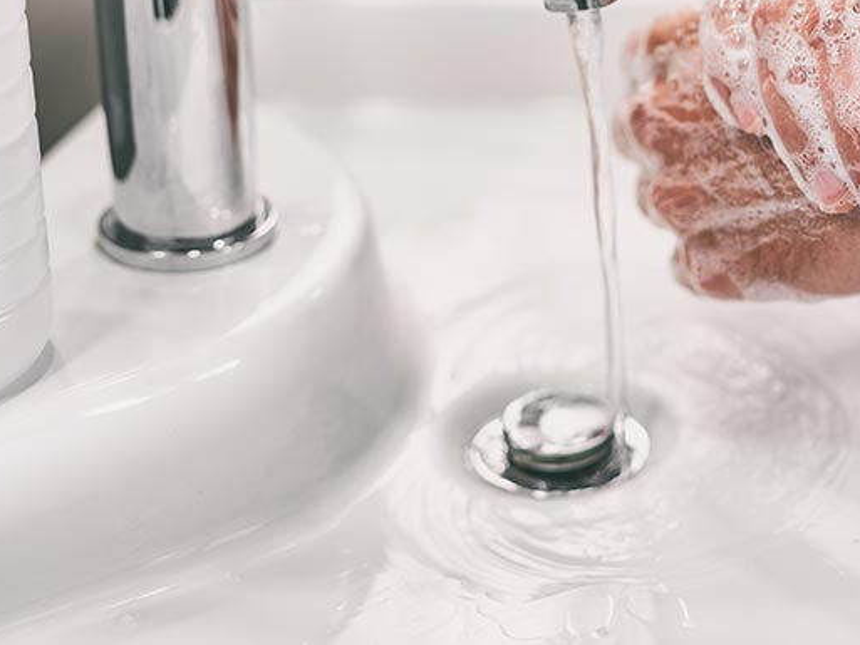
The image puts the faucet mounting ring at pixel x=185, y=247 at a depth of 28.8 in.
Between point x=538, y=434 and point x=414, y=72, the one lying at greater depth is point x=414, y=72.
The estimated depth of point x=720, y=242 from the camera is 30.0 in.
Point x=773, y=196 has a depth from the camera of 29.3 in.
